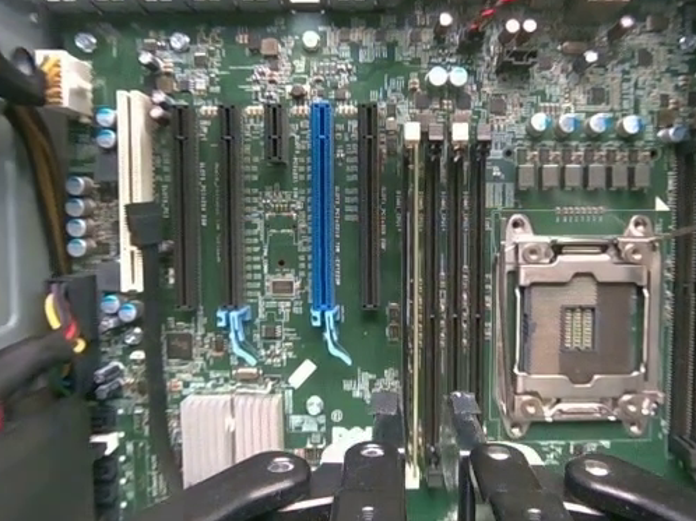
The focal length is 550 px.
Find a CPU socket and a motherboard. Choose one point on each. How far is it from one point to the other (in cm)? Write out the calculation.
CPU socket: at (575, 299), depth: about 24.9 cm
Motherboard: at (419, 204), depth: about 24.7 cm
Difference in the image plane: about 8.3 cm
Depth difference = 24.9 - 24.7 = 0.2 cm
Total distance = sqrt(difference in the image plane^2 + depth difference^2) = sqrt(8.3^2 + 0.2^2) = 8.3 cm
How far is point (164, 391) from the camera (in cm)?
25.0
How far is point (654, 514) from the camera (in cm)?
8.6
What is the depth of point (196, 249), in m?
0.247
